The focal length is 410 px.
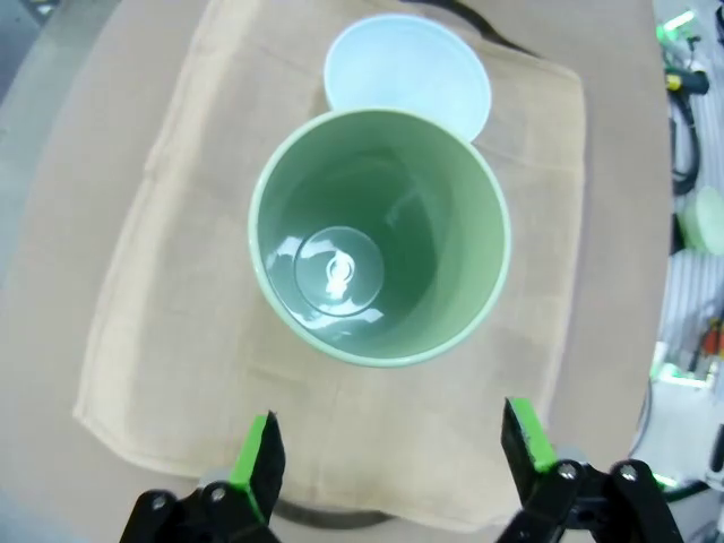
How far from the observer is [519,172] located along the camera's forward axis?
0.308 m

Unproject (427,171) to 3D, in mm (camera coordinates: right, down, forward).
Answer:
(25, -41, 154)

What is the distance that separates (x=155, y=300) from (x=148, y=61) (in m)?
0.208

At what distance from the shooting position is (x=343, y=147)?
15.2 centimetres

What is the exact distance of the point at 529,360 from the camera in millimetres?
291

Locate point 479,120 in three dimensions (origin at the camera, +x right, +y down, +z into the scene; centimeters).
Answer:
(7.9, -10.6, 25.5)

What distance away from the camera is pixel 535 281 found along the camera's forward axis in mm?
297

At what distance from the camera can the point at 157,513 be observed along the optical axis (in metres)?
0.078

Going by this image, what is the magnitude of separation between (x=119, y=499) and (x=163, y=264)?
18.6 cm

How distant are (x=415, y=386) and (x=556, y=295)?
132 millimetres

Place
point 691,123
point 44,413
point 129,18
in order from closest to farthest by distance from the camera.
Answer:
1. point 44,413
2. point 129,18
3. point 691,123

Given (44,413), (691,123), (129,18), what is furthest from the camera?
(691,123)

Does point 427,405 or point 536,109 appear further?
point 536,109

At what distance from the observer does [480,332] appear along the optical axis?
11.48 inches

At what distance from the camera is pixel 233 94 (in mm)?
284

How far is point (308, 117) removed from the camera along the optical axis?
0.292 metres

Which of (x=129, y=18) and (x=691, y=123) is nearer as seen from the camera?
(x=129, y=18)

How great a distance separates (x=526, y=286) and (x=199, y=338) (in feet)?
0.786

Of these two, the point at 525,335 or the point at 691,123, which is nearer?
the point at 525,335

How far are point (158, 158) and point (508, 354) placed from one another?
0.302m

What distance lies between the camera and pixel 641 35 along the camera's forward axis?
0.387 metres

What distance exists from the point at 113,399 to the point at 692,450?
0.631 m

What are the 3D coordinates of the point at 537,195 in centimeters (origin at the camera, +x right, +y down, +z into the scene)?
(14.2, -6.7, 30.6)
